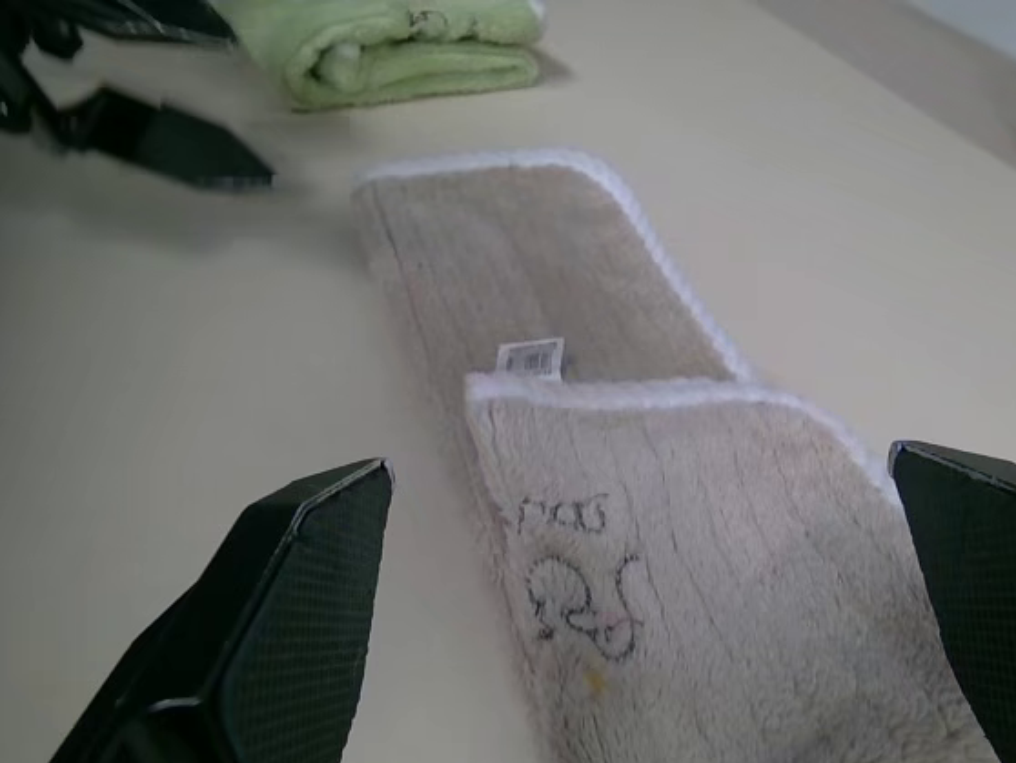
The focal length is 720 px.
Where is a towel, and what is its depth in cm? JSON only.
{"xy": [751, 709], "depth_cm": 17.7}
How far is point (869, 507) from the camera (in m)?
0.229
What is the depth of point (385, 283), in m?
0.279
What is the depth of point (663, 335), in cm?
27.7
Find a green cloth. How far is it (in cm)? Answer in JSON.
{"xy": [337, 53], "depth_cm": 35.7}
